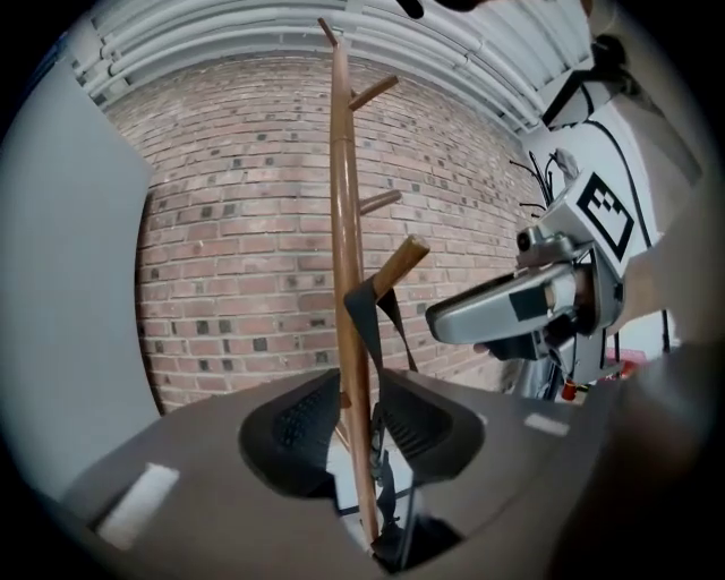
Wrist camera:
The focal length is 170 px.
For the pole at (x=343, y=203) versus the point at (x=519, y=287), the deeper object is the pole at (x=343, y=203).
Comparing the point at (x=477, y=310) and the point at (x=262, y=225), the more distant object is the point at (x=262, y=225).
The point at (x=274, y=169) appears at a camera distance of 44.8 cm.
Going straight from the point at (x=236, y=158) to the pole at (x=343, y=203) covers 58.4 cm.
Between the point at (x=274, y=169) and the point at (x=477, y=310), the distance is 64.2 cm.
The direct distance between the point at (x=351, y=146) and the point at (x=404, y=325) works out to 52.8 cm.
